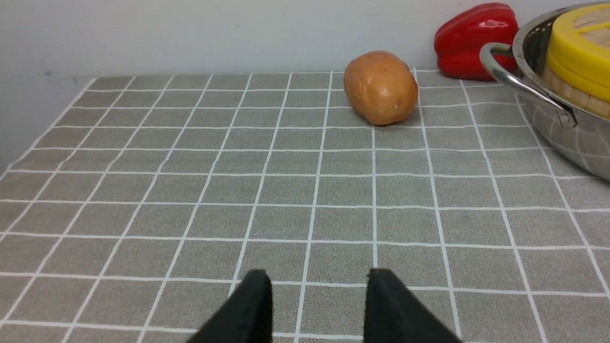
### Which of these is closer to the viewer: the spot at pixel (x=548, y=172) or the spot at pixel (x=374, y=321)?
The spot at pixel (x=374, y=321).

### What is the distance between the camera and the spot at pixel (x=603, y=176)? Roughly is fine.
Roughly 36 cm.

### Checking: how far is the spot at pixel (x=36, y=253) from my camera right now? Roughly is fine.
Roughly 36 cm.

